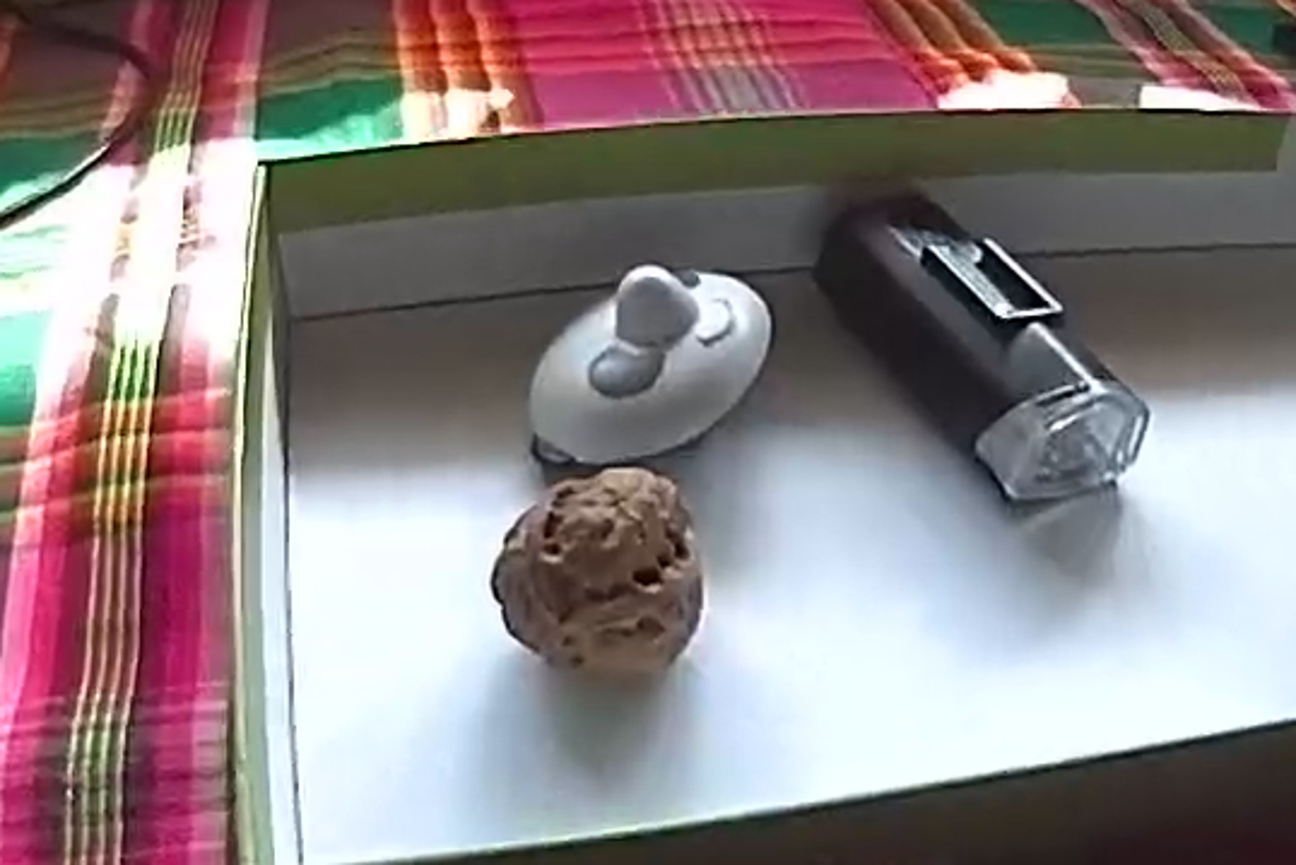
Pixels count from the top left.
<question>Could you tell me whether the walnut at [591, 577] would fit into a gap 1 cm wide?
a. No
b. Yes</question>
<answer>a. No</answer>
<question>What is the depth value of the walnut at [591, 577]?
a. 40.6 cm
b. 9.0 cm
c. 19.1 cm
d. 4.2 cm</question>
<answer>c. 19.1 cm</answer>
